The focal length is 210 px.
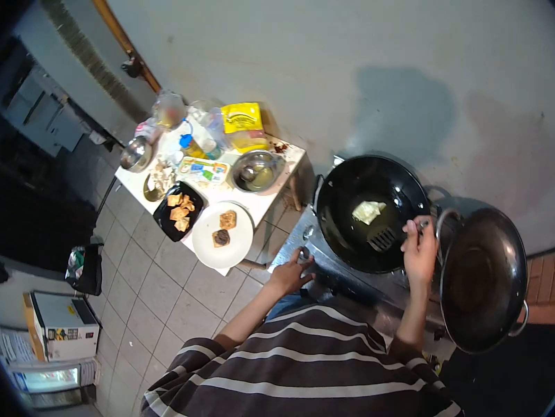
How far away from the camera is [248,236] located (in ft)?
2.555

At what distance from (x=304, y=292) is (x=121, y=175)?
116.4cm

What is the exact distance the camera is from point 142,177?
3.156 ft

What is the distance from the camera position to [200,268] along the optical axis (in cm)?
153.9

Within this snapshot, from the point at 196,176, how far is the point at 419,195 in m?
0.800

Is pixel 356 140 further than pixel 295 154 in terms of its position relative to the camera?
No

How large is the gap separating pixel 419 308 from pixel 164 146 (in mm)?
1238

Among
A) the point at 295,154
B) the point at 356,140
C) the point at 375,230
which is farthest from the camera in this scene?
the point at 295,154

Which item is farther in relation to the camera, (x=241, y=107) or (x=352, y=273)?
(x=241, y=107)

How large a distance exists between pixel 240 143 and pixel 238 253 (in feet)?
1.416

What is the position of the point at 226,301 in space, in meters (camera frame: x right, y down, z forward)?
(-0.374, 0.673, 1.426)

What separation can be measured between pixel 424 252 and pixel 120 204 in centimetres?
245.8

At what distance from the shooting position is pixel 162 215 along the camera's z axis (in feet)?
2.811

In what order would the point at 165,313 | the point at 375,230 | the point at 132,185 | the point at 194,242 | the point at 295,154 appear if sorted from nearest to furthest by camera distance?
the point at 375,230
the point at 194,242
the point at 295,154
the point at 132,185
the point at 165,313

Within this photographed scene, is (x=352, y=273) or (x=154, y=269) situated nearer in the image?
(x=352, y=273)

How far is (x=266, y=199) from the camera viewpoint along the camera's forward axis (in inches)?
32.77

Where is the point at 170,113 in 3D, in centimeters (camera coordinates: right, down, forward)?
(-60.2, -51.8, 99.6)

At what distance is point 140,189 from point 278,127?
2.539 feet

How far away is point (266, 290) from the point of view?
1.431ft

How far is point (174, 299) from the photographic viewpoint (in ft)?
4.776

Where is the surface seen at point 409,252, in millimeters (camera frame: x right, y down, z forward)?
(236, 80, 326)

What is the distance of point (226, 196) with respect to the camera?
0.861 metres

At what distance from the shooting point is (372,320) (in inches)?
22.60
